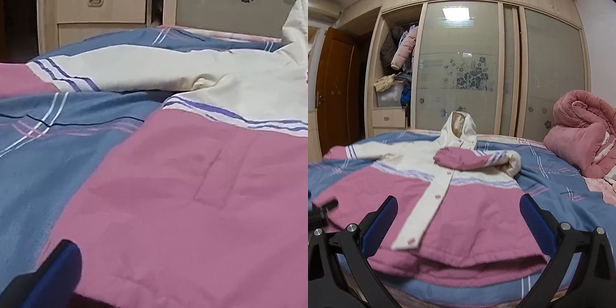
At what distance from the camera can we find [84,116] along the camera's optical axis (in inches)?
15.43

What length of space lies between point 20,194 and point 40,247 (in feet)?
0.216

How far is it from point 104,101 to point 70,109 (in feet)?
0.150

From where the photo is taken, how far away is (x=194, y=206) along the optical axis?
8.60 inches

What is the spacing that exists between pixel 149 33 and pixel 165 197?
2.341ft

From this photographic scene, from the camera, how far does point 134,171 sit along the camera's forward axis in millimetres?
242

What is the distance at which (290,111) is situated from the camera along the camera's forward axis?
40.2cm

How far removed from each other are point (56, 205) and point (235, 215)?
0.451ft

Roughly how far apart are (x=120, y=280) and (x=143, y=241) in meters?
0.036

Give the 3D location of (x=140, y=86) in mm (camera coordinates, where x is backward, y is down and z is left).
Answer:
(-436, -92, 19)

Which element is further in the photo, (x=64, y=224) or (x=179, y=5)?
(x=179, y=5)

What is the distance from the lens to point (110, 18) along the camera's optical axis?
129.1 cm

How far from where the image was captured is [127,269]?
160 mm

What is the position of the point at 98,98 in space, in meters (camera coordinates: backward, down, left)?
(-0.425, -0.073, 0.075)

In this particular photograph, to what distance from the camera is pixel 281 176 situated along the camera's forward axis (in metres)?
0.251

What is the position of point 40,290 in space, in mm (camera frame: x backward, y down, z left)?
(-84, 39, 34)

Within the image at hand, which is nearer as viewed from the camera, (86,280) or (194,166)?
(86,280)

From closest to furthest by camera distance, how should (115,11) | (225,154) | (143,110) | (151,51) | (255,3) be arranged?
(225,154), (143,110), (151,51), (255,3), (115,11)

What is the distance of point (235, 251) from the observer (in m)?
0.184

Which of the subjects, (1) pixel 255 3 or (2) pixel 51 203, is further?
(1) pixel 255 3

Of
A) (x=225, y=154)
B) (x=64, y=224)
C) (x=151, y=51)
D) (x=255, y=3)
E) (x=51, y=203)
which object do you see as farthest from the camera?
(x=255, y=3)

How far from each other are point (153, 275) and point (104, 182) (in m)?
0.085

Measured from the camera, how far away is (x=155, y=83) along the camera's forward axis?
432 mm
